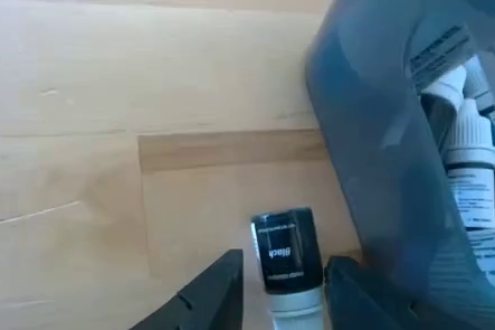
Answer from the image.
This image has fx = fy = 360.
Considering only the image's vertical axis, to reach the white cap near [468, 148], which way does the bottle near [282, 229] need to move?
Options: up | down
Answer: up
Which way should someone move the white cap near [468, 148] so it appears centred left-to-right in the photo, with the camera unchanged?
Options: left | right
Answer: left
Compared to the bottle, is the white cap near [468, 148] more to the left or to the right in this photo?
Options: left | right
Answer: right
